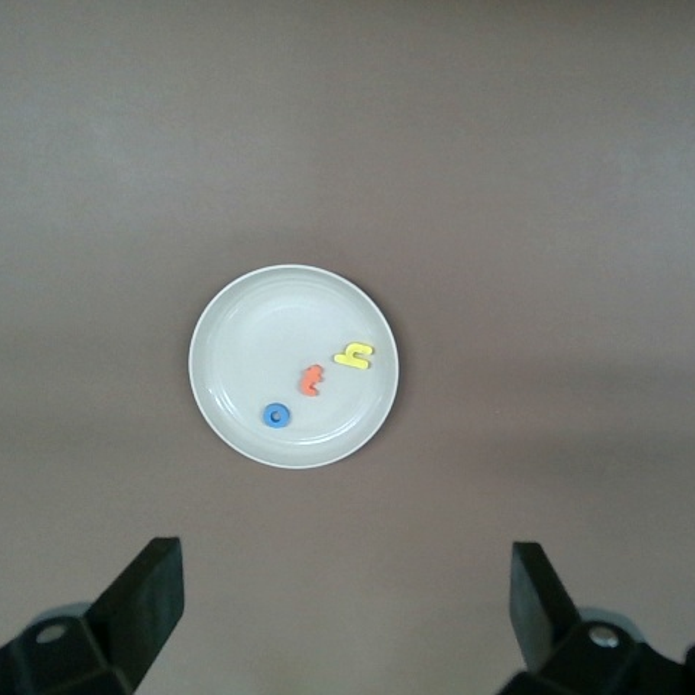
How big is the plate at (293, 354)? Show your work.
Actual span ≈ 19.9 cm
Edge pixels: (188, 366), (397, 366)
Apparent span = 397 − 188 = 209 px
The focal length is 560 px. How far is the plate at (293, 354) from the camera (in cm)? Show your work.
Distance from the camera = focal length × actual span / apparent span = 560 × 19.9 / 209 = 53.3 cm
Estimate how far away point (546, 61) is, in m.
0.504
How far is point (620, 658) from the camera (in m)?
0.098
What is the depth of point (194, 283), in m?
0.540
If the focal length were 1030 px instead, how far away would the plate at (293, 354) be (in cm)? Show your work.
Distance from the camera = focal length × actual span / apparent span = 1030 × 19.9 / 209 = 98.1 cm
